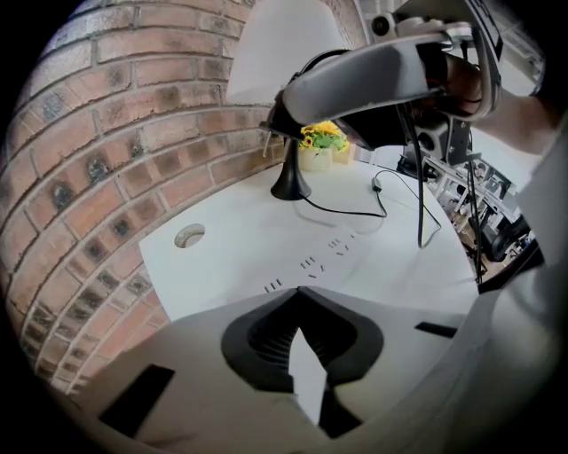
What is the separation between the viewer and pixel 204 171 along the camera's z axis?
0.860 feet

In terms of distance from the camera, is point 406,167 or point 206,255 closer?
point 206,255

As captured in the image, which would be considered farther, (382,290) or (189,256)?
(189,256)

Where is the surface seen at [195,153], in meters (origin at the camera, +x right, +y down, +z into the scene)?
(-0.207, -0.143, 0.227)

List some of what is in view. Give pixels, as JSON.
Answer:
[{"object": "white power strip", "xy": [324, 252]}]

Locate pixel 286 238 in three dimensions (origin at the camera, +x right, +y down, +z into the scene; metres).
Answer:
(-0.012, 0.026, 0.203)

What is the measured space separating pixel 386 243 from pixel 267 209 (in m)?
0.222

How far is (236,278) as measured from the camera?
0.148 meters

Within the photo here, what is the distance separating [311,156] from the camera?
38.9cm

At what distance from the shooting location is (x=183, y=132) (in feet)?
0.608

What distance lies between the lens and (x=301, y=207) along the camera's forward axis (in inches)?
10.53

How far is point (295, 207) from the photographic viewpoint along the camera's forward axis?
26.4cm

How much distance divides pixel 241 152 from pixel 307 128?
0.676 feet

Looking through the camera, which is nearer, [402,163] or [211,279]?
[211,279]

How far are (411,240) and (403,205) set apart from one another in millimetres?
135

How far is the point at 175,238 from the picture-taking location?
18.9 cm

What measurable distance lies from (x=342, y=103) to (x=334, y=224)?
195mm

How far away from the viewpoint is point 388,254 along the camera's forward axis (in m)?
0.178
